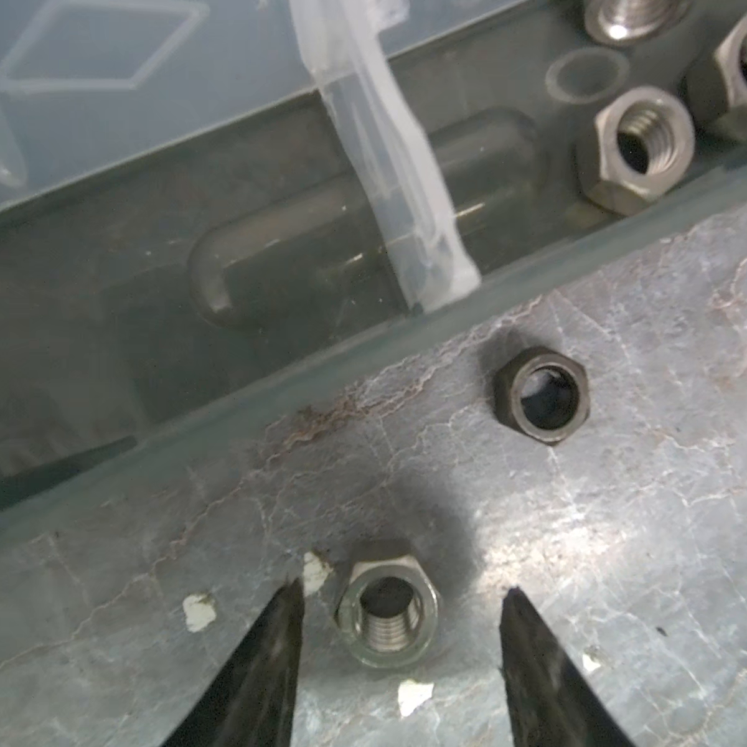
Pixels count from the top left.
gripper-frame offset to the box at 101,322 (centimetres; count right and down and forward as positive) = -7, -5, 4
Up/down (gripper camera) from the gripper's centerline to the silver nut at 389,614 = down
remaining fingertip advance to the silver nut at 389,614 (centimetres) = 1
